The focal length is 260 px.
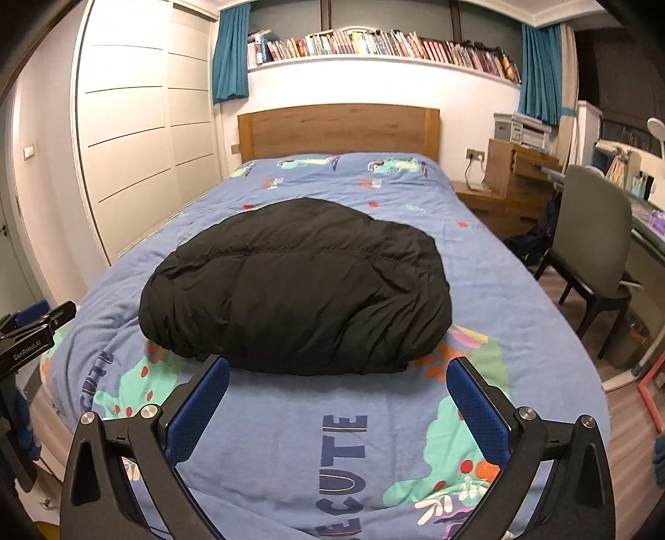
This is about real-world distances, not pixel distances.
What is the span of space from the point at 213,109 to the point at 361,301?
7.307 ft

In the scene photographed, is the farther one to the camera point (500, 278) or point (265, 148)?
point (265, 148)

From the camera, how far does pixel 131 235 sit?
1.048 meters

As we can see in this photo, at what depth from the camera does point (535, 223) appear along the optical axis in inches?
58.63

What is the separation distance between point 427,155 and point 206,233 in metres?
1.772

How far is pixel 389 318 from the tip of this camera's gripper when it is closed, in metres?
0.205

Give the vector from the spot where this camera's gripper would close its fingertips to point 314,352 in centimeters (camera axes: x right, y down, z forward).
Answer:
(-3.1, 5.5, 19.7)

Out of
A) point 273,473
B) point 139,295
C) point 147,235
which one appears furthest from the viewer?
point 147,235

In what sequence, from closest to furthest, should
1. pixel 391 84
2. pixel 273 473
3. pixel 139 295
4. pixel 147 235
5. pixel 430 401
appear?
pixel 273 473, pixel 430 401, pixel 139 295, pixel 147 235, pixel 391 84

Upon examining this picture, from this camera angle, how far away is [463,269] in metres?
0.591

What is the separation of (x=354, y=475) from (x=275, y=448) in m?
0.109

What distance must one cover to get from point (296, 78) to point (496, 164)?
1.654 metres

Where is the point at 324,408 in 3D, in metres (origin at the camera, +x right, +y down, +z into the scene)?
(-0.017, 0.177, 0.329)

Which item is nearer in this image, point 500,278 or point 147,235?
point 500,278

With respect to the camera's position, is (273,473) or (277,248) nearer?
(273,473)

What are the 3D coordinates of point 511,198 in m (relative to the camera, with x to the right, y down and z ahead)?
(1.244, -0.601, 1.445)

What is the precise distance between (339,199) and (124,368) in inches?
38.85

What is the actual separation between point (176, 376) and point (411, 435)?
0.399m

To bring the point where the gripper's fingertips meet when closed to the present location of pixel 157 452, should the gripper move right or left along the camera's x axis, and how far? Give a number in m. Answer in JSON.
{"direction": "left", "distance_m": 0.049}

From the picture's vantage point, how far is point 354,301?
0.335 m

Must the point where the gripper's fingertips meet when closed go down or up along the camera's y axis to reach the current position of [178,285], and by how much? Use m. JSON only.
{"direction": "up", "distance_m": 0.031}

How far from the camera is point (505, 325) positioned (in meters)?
0.420

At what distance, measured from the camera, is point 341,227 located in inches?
16.00

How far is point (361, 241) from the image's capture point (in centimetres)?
37.7

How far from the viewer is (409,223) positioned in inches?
33.18

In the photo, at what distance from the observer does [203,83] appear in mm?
1376

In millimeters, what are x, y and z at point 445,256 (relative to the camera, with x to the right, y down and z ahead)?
(294, -72, 649)
